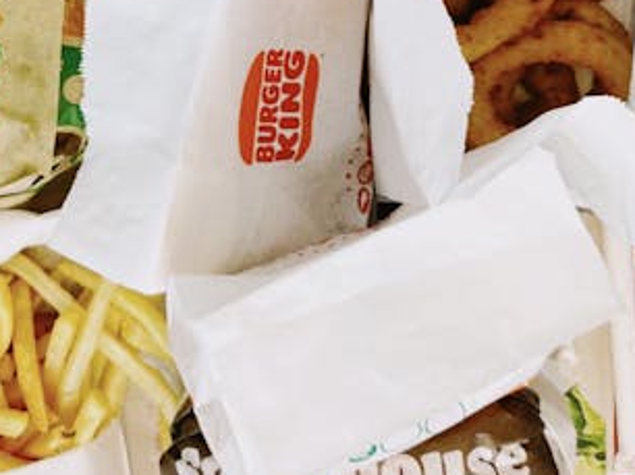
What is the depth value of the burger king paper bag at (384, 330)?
56.9 centimetres
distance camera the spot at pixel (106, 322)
62.3 centimetres
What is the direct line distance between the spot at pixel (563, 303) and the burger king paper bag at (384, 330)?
4.8 centimetres
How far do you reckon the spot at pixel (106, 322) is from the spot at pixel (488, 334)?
11.5 centimetres
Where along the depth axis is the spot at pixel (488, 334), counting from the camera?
57.2 centimetres
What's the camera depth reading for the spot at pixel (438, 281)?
56.9 centimetres
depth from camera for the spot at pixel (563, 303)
57.1 centimetres
